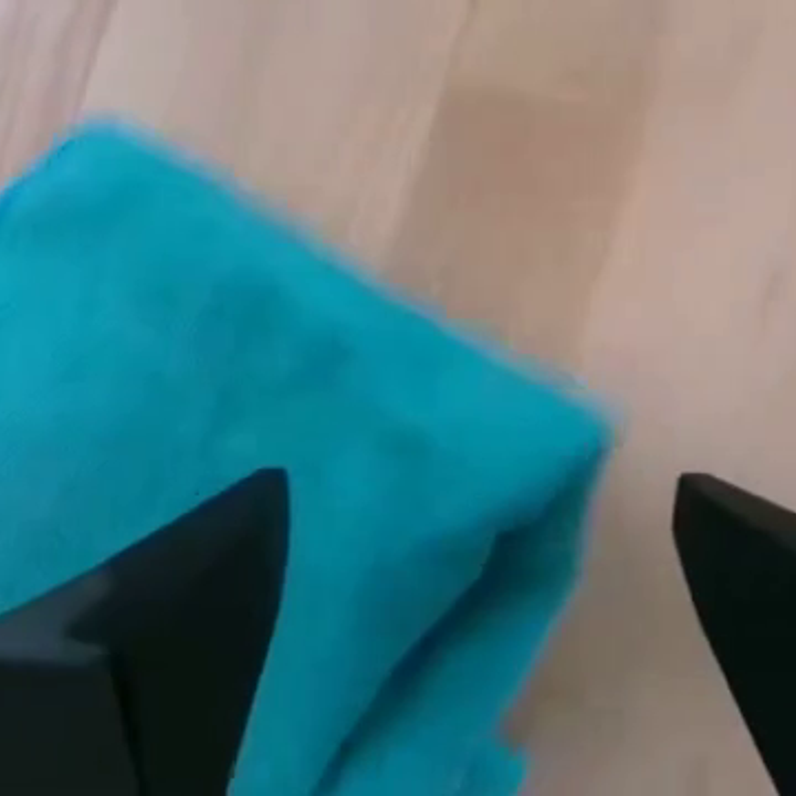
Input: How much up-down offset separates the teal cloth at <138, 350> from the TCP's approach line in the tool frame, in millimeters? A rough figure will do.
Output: up: 14 mm
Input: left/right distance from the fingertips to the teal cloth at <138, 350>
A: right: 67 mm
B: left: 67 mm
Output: B
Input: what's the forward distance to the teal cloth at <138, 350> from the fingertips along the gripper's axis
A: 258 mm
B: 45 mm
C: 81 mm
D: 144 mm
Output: B
